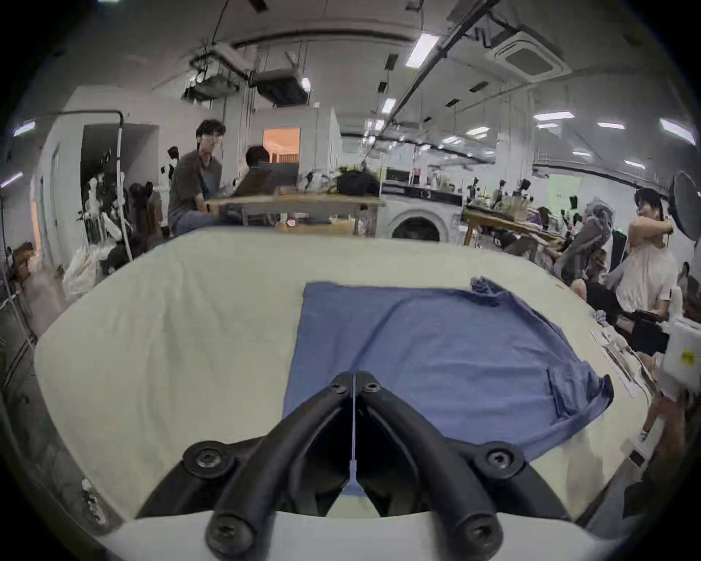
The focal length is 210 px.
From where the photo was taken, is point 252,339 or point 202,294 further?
point 202,294

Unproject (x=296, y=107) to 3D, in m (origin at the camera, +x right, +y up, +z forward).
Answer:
(-1.505, 4.840, 4.340)

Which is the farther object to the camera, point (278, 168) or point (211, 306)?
point (278, 168)

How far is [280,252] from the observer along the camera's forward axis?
694 millimetres

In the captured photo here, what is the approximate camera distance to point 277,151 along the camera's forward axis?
16.304 feet

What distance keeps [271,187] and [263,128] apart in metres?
5.323

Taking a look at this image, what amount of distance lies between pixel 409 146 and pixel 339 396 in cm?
861.9

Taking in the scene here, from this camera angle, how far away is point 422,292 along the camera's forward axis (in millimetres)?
498

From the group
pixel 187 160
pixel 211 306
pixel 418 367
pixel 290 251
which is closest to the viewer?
pixel 418 367

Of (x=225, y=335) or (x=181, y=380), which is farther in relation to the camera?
(x=225, y=335)

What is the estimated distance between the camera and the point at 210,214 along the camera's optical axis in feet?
3.585

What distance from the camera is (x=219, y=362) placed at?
26.1 cm

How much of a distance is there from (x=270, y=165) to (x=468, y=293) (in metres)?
1.344

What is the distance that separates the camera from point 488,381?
0.867 ft

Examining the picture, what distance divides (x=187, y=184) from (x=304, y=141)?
16.506ft

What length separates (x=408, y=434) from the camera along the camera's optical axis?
0.199 ft

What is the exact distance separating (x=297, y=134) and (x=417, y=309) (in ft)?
20.610

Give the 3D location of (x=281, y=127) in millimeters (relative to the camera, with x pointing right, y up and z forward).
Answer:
(-1945, 4310, 4589)

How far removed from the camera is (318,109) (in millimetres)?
4465

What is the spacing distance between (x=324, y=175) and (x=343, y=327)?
1068 mm

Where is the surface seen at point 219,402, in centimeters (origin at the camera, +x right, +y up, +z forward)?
(-17.0, -15.7, 20.5)

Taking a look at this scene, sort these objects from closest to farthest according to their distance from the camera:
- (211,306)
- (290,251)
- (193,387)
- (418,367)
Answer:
(193,387) < (418,367) < (211,306) < (290,251)

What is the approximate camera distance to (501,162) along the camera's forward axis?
4524 millimetres
